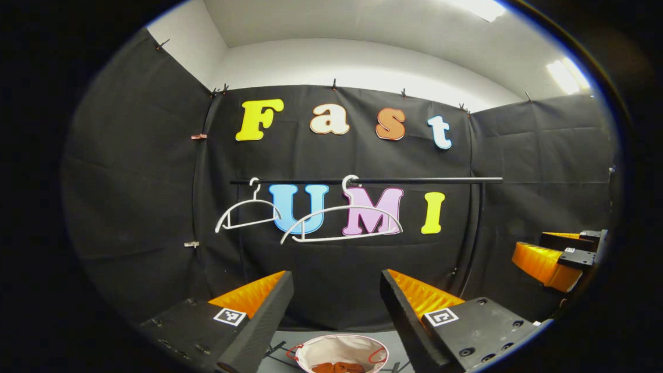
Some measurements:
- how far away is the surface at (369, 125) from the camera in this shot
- ~1082 mm.
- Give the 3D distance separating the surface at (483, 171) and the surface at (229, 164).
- ~1678 mm.
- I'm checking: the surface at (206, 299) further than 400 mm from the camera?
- Yes.
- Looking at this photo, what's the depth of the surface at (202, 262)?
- ~909 mm.
